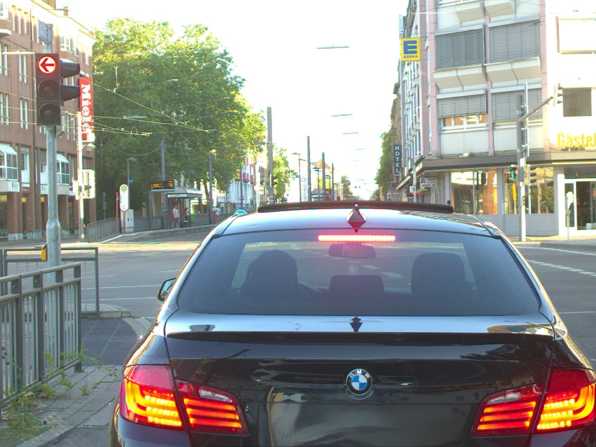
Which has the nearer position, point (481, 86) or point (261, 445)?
point (261, 445)

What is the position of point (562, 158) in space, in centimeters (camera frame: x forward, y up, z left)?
(5634, 283, -1169)

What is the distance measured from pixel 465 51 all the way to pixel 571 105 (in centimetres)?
626

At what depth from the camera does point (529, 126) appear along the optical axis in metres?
54.3

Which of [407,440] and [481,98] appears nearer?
[407,440]

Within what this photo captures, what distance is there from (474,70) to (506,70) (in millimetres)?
1918

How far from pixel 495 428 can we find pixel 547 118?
180ft

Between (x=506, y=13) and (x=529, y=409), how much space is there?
56366 mm

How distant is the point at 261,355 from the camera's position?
13.1 feet

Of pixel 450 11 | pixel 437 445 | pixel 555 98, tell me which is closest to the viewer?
pixel 437 445

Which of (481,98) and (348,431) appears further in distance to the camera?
(481,98)

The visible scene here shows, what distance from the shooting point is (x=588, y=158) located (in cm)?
5663

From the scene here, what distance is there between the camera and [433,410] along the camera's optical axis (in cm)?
392

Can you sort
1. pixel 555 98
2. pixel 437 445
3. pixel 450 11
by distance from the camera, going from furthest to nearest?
1. pixel 450 11
2. pixel 555 98
3. pixel 437 445

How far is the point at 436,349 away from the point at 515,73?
55511 mm

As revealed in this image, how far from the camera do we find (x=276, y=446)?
383cm

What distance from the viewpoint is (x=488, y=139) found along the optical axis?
196 feet

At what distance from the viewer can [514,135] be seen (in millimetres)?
58658

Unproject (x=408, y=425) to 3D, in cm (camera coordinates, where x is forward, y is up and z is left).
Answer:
(394, -62, -34)

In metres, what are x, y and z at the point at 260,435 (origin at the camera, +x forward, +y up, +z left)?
(3.98, -0.66, 0.12)

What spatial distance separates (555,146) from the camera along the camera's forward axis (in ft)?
186

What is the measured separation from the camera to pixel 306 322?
158 inches

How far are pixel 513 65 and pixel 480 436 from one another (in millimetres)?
55552
